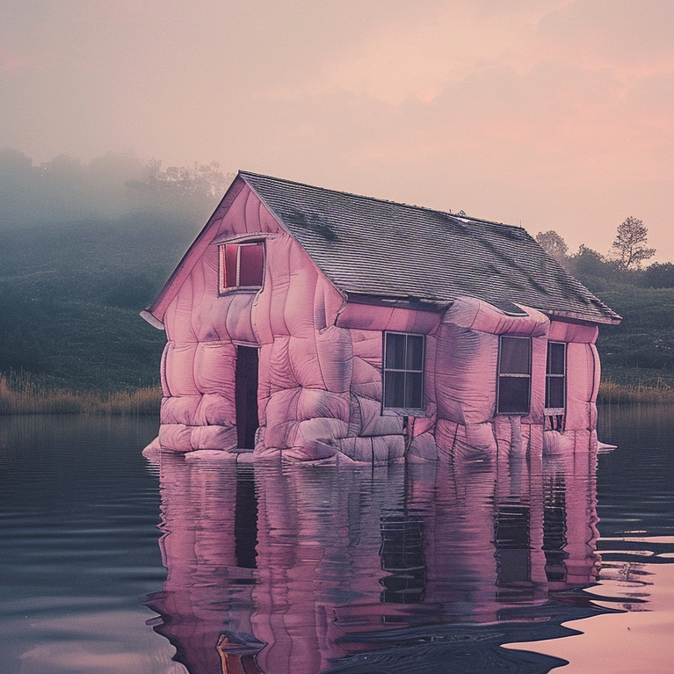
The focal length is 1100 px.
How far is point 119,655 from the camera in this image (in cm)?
521

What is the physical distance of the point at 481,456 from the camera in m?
20.4

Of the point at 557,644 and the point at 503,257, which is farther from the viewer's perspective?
the point at 503,257

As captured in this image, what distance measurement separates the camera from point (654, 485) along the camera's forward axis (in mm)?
14663

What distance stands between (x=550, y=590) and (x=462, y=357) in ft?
44.5

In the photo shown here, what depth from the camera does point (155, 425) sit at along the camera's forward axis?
110 feet

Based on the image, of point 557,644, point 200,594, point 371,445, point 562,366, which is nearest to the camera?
point 557,644

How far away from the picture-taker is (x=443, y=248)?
23.4 metres

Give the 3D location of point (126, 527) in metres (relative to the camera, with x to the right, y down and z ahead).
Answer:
(-1.97, 1.78, 10.37)

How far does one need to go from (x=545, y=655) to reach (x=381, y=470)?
13.2 meters

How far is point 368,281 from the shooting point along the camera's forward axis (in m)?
19.3

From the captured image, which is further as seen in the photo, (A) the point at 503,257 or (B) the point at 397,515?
(A) the point at 503,257

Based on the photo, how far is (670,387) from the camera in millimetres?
61117

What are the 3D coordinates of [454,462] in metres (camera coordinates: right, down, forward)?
(2.16, 2.30, 20.22)

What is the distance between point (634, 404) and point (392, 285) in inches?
1270

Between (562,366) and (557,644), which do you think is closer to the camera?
(557,644)

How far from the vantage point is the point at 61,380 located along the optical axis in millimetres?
54649

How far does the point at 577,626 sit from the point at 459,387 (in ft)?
47.8

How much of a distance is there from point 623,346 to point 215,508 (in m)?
64.8

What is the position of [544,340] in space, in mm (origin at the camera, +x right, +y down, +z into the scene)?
(4204, 71, 22277)

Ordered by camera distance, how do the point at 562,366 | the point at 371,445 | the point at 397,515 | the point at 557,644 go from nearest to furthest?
the point at 557,644 → the point at 397,515 → the point at 371,445 → the point at 562,366

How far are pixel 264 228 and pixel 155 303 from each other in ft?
10.7

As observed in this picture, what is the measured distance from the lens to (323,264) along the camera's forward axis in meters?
18.9
